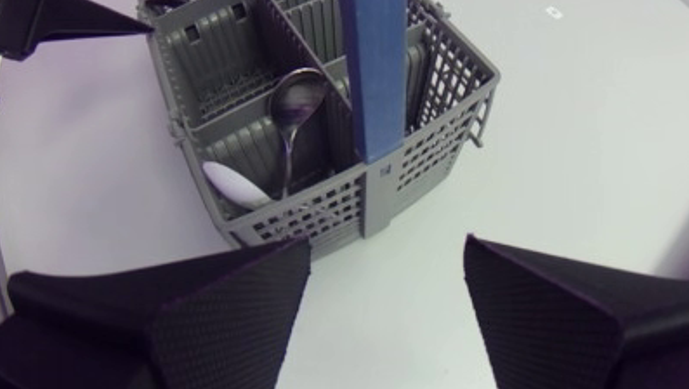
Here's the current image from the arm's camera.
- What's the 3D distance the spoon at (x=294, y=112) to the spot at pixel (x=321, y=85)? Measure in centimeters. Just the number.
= 1.9
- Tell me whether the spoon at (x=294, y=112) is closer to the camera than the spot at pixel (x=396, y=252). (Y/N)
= Y
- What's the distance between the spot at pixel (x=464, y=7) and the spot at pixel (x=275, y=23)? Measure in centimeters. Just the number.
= 22.8
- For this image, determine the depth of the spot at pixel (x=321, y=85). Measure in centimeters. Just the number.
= 19.1
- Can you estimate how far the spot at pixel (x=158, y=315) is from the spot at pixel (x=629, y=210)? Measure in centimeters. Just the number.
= 33.6
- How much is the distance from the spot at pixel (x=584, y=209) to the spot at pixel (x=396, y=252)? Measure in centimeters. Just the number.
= 15.2
